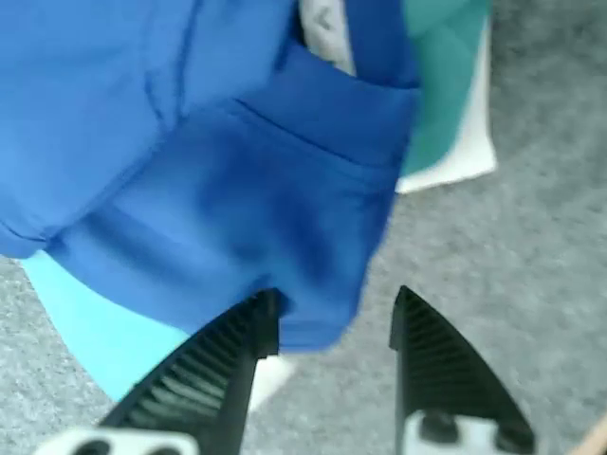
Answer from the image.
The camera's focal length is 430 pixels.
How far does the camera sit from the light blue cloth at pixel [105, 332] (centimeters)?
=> ~13.4 cm
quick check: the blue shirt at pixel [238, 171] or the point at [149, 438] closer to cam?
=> The point at [149, 438]
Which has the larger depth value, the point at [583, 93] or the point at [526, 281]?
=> The point at [526, 281]
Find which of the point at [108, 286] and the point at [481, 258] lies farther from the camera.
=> The point at [481, 258]
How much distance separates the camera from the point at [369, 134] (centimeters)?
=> ~11.9 cm
